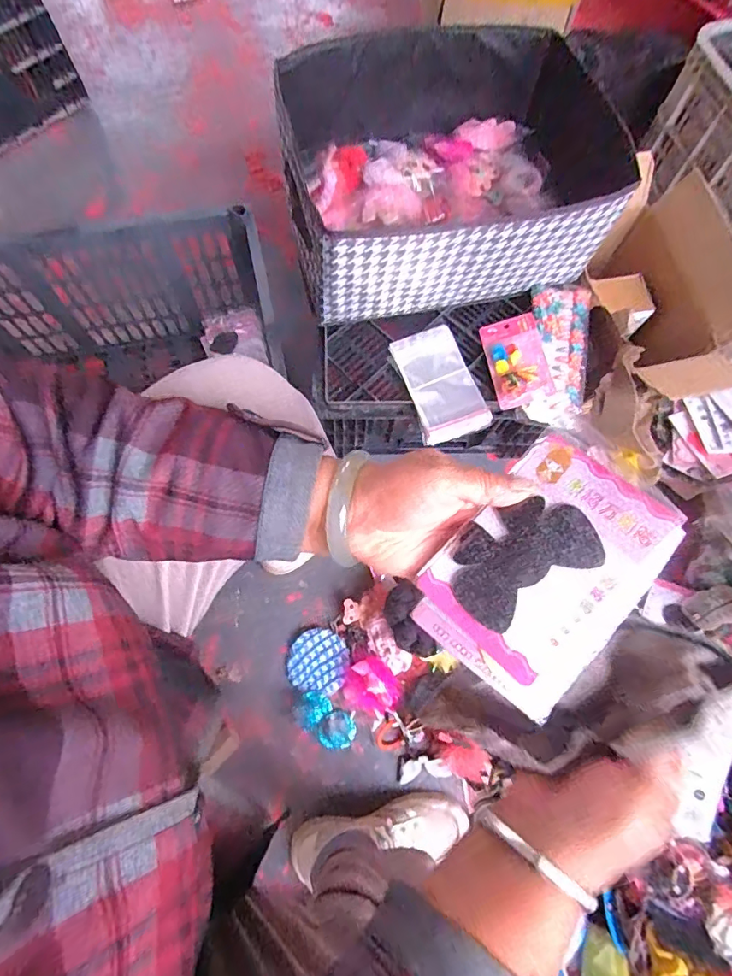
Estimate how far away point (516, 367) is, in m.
0.680
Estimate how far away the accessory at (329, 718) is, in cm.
71.3
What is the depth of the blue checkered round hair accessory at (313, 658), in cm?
74.1
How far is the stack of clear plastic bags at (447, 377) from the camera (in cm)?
68.7
